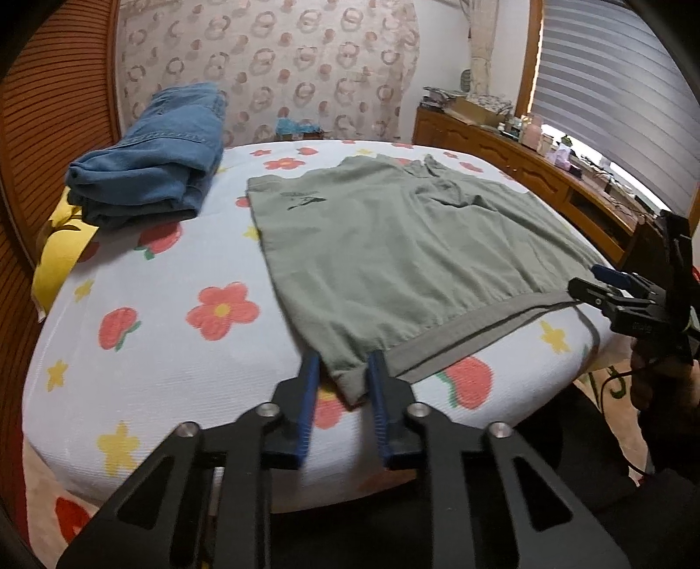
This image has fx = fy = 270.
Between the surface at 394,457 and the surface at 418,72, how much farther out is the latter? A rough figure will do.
Estimated 1.47 meters.
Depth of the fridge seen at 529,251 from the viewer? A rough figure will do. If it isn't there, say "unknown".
unknown
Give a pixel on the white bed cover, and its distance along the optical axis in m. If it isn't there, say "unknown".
153,350, 0.12 meters
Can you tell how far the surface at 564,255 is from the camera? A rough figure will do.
It's about 0.22 meters away.
